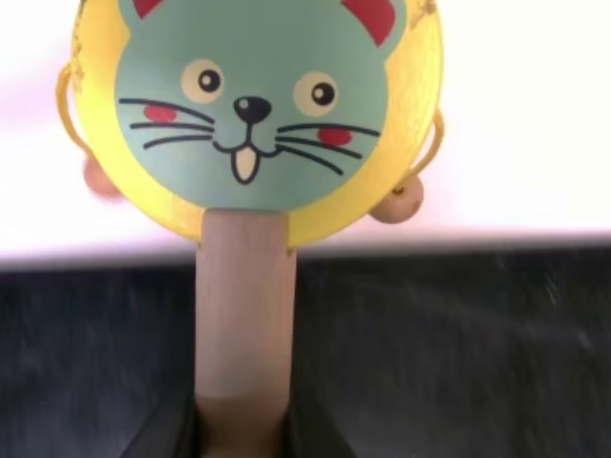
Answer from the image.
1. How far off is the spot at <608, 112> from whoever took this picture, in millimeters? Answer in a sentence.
I'd say 143 millimetres.
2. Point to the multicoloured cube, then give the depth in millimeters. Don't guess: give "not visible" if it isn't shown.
not visible
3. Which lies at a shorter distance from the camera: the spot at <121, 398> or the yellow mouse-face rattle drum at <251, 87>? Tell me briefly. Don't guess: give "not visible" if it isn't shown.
The yellow mouse-face rattle drum at <251, 87>, it seems.
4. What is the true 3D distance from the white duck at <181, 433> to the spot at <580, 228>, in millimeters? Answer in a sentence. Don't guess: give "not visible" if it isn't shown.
not visible
